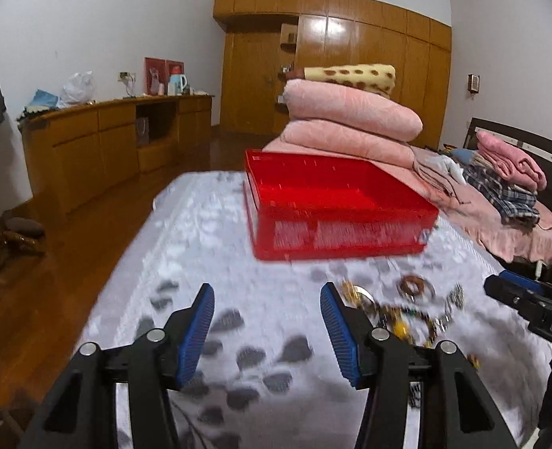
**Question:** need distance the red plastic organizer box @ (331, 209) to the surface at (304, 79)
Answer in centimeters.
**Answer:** approx. 97.4 centimeters

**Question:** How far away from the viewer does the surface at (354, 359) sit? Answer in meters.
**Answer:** approx. 0.065 meters

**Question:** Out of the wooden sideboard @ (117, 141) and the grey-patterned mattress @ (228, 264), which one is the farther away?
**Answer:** the wooden sideboard

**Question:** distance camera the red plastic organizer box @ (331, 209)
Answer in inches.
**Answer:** approx. 9.3 inches

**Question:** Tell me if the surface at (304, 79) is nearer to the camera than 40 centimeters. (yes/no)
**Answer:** no

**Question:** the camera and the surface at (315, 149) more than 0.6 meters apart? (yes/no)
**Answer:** yes

